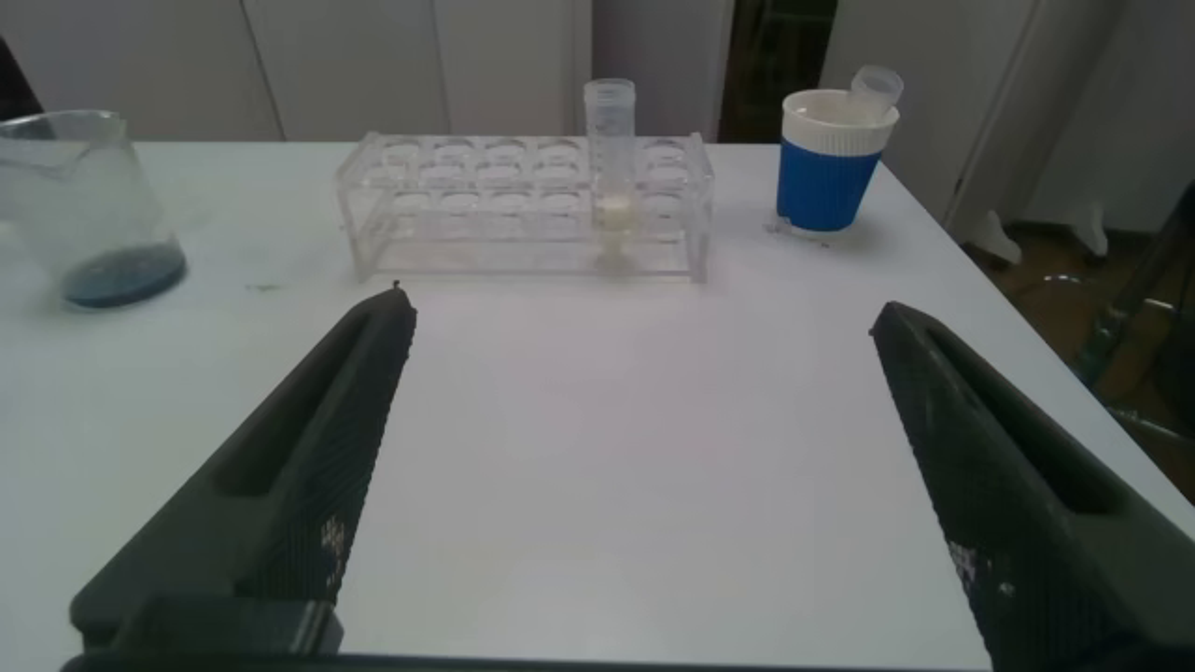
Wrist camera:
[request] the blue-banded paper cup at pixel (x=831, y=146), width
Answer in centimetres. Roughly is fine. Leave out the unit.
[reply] 6
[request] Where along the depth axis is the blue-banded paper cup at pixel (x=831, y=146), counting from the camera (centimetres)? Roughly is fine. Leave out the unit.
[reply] 41
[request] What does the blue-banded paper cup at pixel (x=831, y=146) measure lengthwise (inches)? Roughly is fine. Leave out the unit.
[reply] 4
